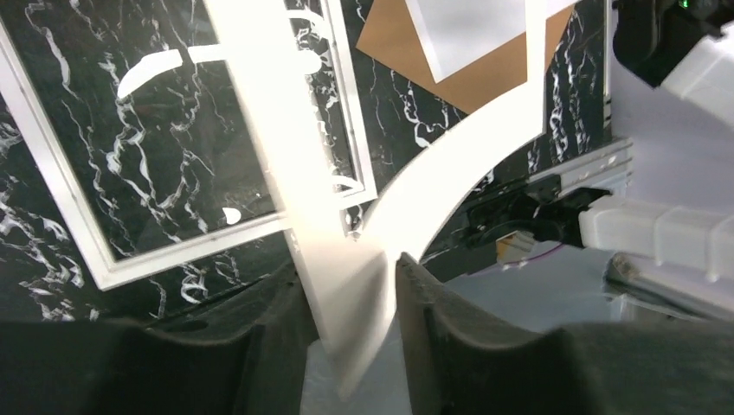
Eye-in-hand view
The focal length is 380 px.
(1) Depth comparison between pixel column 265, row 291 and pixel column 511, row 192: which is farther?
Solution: Pixel column 511, row 192 is further.
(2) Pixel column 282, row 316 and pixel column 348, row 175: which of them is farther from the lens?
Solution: My answer is pixel column 348, row 175.
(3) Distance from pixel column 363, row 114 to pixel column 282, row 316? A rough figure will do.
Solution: Roughly 43 cm in a straight line.
